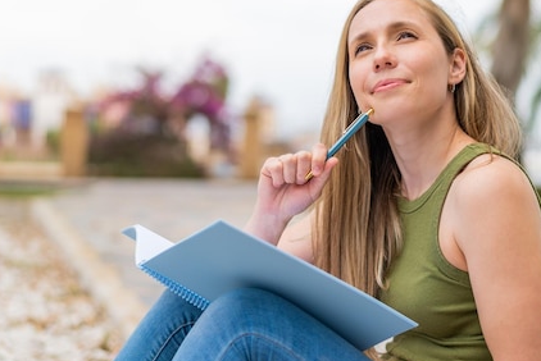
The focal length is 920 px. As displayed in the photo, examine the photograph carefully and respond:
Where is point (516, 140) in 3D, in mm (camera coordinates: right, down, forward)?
(502, -83, 1870)

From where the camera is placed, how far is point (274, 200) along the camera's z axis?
2.03m

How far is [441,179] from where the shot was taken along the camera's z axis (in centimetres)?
178

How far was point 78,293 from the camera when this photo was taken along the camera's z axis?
5.83 metres

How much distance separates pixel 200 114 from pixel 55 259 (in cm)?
1379

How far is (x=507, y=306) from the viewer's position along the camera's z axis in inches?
60.7

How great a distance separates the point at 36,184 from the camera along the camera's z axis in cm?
1531

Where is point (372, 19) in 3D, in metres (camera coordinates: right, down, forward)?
(0.21, -0.33, 1.88)

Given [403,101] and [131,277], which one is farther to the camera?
[131,277]

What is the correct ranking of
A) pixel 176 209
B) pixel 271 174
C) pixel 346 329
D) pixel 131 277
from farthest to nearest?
pixel 176 209
pixel 131 277
pixel 271 174
pixel 346 329

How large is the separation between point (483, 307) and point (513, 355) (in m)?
0.09

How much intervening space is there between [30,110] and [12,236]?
27231mm

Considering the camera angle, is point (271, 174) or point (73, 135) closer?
point (271, 174)

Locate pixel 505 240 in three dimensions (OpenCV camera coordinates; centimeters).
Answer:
(40, 10, 155)

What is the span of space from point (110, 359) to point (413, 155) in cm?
237

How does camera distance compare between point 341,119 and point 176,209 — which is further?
point 176,209

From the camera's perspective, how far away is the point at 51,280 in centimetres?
643

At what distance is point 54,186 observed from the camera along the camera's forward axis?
609 inches

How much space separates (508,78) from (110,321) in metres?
7.98

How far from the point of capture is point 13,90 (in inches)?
1442

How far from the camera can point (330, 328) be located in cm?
165

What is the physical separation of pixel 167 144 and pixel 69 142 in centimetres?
213

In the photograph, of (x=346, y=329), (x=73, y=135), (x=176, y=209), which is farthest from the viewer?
(x=73, y=135)
